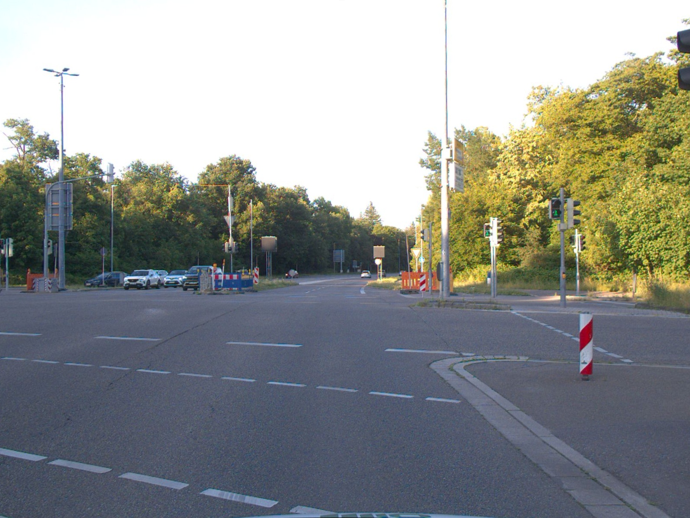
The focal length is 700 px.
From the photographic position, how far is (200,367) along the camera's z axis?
32.9 ft

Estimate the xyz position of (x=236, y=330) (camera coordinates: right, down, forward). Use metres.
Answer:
(-2.40, 1.49, 15.32)

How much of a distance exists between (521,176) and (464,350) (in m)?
53.7

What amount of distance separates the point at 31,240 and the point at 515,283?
141ft

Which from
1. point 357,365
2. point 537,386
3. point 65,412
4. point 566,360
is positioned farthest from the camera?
point 566,360

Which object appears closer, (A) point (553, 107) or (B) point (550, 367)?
(B) point (550, 367)

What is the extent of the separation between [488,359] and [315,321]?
7.02m

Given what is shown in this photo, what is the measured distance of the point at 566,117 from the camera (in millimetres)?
51537

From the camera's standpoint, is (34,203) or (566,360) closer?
(566,360)

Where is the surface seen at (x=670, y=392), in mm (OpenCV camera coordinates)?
(3728, 1456, 8008)

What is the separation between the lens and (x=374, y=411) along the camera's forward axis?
7.10 metres

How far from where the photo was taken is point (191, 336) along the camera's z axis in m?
14.0

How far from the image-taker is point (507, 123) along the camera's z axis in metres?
65.5

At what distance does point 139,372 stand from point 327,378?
2.68m

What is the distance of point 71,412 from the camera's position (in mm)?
7039

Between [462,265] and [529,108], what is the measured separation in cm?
1850

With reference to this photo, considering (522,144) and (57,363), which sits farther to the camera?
(522,144)

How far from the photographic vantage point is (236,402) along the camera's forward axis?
7.54 metres

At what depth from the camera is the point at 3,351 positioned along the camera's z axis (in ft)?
39.3

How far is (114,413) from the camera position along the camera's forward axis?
6.96 metres

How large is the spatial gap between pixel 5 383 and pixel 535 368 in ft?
23.2

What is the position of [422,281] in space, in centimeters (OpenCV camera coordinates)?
(358, 97, 3218)

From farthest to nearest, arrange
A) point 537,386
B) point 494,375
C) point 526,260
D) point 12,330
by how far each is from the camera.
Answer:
point 526,260
point 12,330
point 494,375
point 537,386
